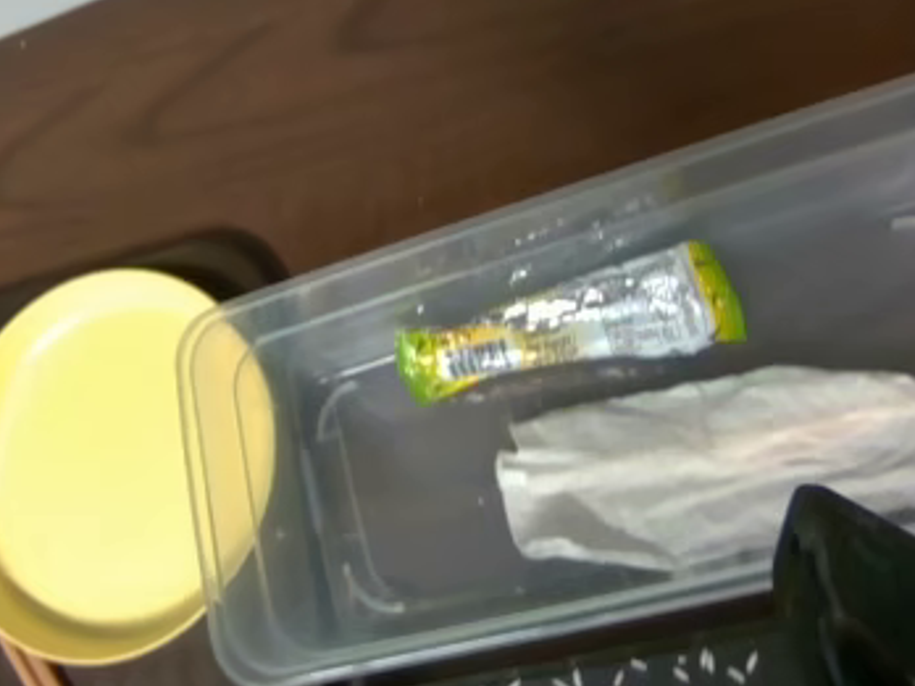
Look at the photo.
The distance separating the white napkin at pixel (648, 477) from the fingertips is 25.8 centimetres.
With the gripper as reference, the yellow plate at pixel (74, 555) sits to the left.
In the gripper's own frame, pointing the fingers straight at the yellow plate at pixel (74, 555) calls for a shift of 13.4 centimetres to the left and 24.1 centimetres down.
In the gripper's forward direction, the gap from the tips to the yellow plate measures 24.4 centimetres.
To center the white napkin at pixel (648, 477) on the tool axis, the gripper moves 11.3 centimetres to the right and 14.1 centimetres down.
